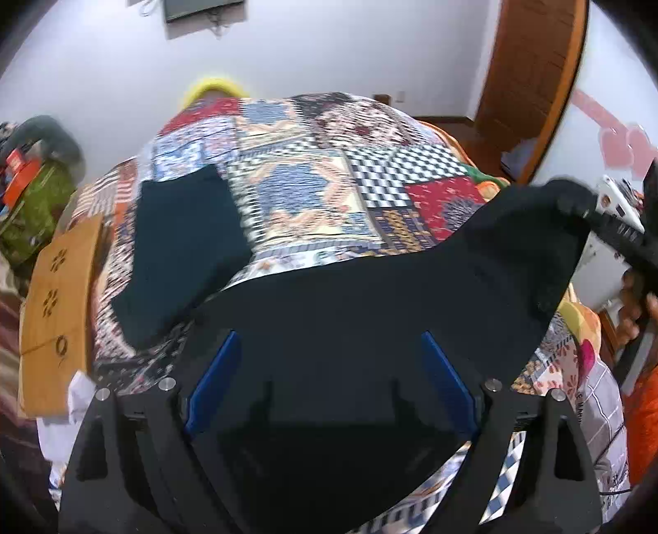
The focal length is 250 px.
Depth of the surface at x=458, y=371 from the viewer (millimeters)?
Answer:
That's 82 millimeters.
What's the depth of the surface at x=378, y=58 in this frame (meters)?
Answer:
Maybe 1.206 meters.
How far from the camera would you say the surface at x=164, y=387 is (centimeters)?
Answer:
It's roughly 6.8 centimeters from the lens.
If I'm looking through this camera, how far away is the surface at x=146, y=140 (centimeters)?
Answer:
Around 103.8 centimeters.
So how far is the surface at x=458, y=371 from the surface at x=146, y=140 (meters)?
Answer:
Somewhere around 1.639 meters.
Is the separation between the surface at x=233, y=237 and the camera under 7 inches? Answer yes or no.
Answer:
No
